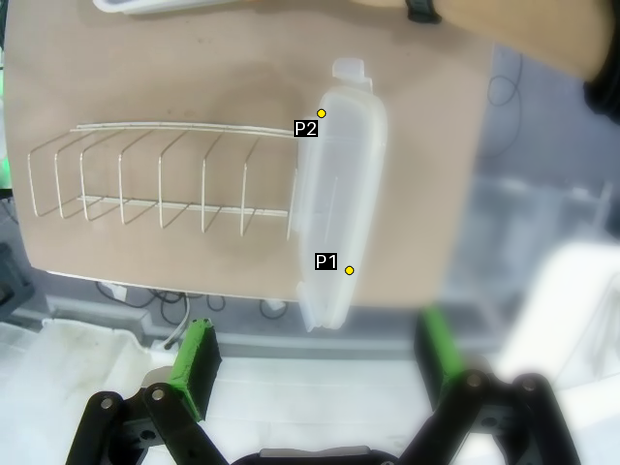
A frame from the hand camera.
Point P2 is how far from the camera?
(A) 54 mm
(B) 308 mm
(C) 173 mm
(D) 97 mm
B
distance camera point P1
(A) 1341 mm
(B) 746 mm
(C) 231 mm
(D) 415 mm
C
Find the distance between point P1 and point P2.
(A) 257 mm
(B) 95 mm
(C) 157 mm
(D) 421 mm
C
